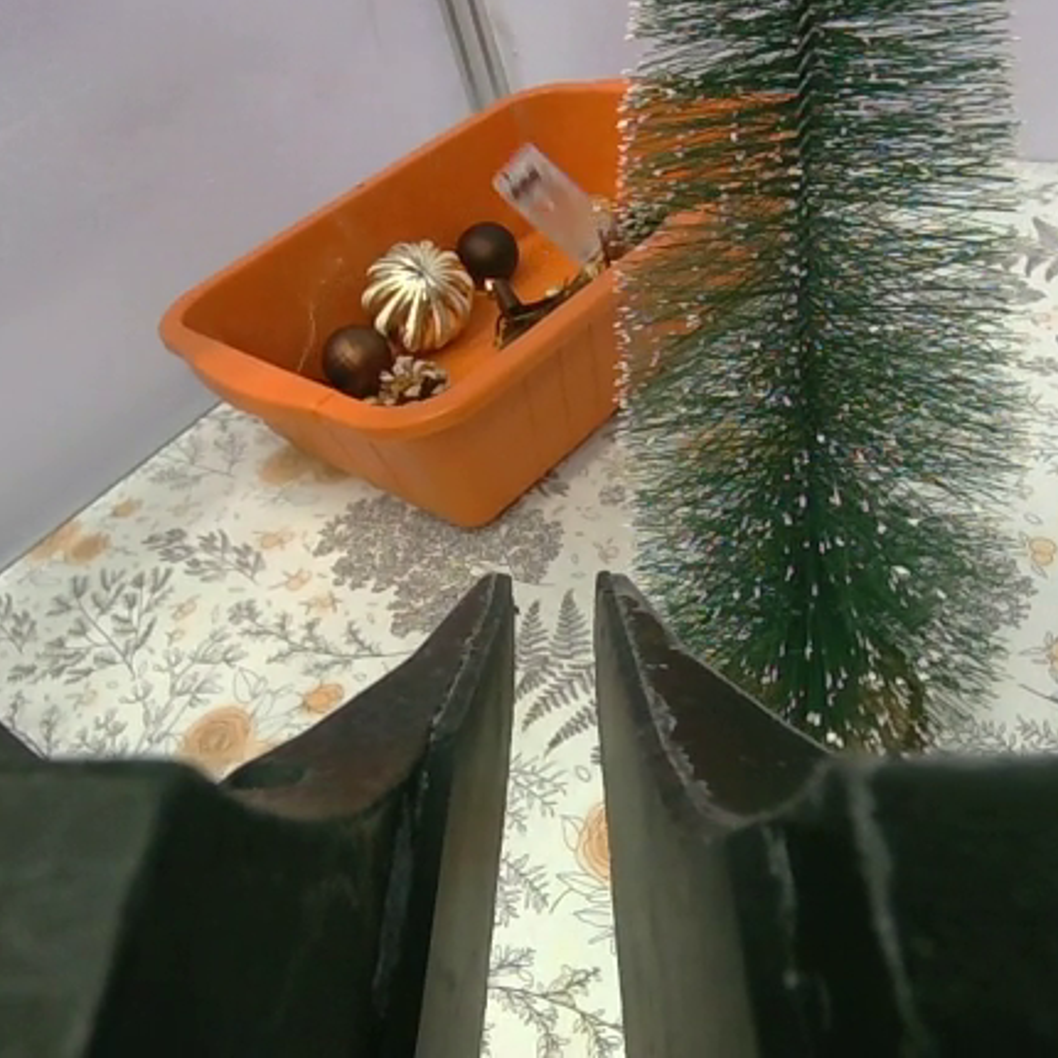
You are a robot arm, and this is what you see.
Prompt: To set a cup at the far left of the pair in the image, next to which object should it go, the tree or the gold ornament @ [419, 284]?
Response: the gold ornament

Prompt: For a viewer looking at a mirror reflection of this photo, which item sits on the left-hand side, the gold ornament or the tree?
Response: the tree

Prompt: First claim: the tree is nearer the camera than the gold ornament. Second claim: the gold ornament is nearer the camera than the tree. Which is true, the first claim or the second claim?
Response: the first claim

